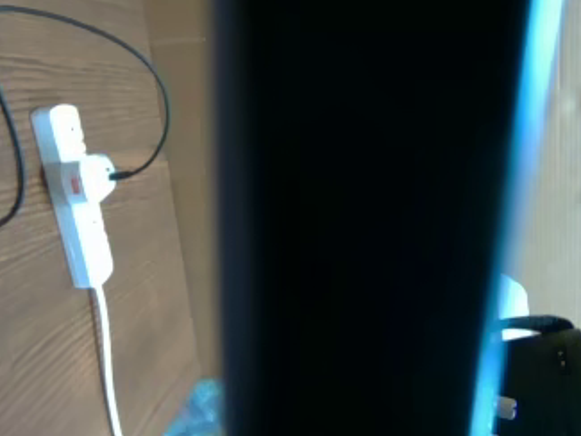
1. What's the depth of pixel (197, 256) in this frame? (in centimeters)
104.2 cm.
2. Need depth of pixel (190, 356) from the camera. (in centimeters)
100.3 cm.
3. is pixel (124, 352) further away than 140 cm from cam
No.
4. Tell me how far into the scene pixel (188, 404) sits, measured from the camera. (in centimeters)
103.5 cm.
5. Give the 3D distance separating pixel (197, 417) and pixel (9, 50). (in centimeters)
72.3 cm.
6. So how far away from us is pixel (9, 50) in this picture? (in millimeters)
595 mm.
